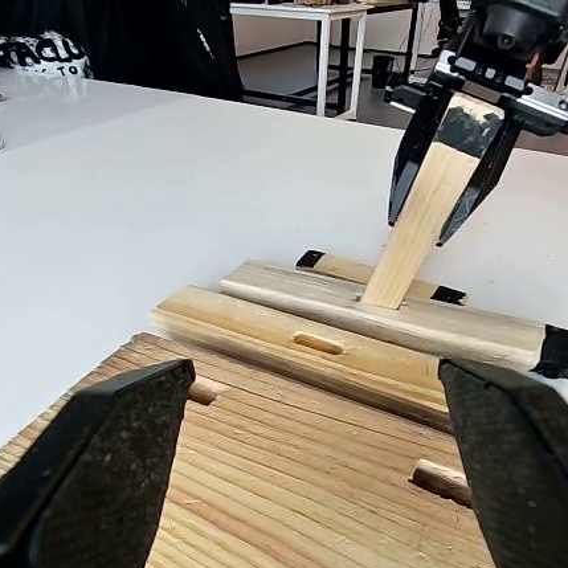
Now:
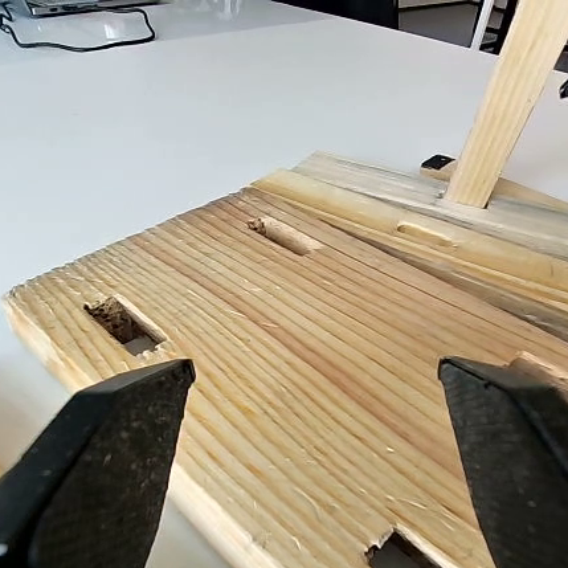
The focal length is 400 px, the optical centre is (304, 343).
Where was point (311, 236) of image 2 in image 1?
[214, 379]
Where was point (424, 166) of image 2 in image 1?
[299, 264]
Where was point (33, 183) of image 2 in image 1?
out of view
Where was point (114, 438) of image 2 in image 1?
on the gripper
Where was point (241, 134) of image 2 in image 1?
[119, 253]
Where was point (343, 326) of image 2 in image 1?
[263, 480]
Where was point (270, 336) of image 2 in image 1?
[195, 516]
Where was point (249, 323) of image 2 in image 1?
[171, 506]
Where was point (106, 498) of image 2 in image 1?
on the gripper
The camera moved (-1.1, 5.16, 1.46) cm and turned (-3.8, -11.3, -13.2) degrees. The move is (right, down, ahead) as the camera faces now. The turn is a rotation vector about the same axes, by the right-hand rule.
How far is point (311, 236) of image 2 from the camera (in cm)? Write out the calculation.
In image 1: (214, 379)
Lens distortion: small
Without the rotation = (214, 379) rotated by (3.8, 11.3, 13.2) degrees = (291, 340)
Disparity in y = 340 − 236 = 104 px
Pixels from centre = 340 − 343 = -3 px
Depth = (focal length × move down − pixels from centre × move ahead) ÷ disparity = (400 × 5.16 − (-3) × 1.46) ÷ 104 = (2064 − (-4.38)) ÷ 104 = 2068.38 ÷ 104 = 19.9 cm
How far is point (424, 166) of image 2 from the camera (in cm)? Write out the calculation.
In image 1: (299, 264)
Lens distortion: small
Without the rotation = (299, 264) rotated by (3.8, 11.3, 13.2) degrees = (401, 244)
Disparity in y = 244 − 166 = 78 px
Pixels from centre = 244 − 343 = -99 px
Depth = (focal length × move down − pixels from centre × move ahead) ÷ disparity = (400 × 5.16 − (-99) × 1.46) ÷ 78 = (2064 − (-144.54)) ÷ 78 = 2208.54 ÷ 78 = 28.3 cm
